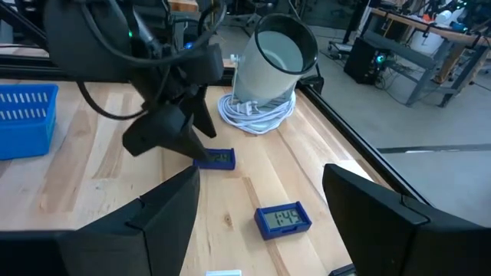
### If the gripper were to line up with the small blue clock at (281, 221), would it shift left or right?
right

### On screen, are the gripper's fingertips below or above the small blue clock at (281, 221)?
above

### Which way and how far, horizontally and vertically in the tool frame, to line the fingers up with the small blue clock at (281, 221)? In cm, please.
right by 3 cm; down by 15 cm

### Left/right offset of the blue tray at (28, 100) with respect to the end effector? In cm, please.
left by 33 cm

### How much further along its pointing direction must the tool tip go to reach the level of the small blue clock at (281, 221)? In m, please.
0.15 m

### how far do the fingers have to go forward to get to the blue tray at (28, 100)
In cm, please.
27 cm

